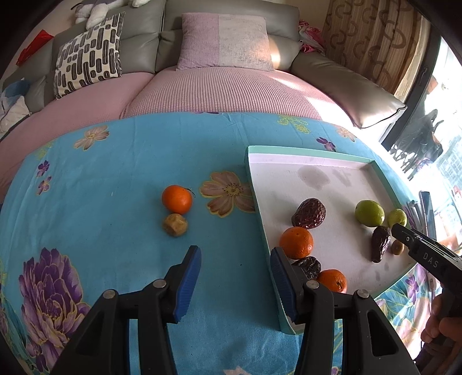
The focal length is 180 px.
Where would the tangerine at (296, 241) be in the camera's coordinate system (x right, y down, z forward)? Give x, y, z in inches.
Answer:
(2.4, 1.5, 6.5)
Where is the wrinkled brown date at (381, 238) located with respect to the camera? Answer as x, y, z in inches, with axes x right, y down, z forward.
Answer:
(8.2, 2.0, 7.2)
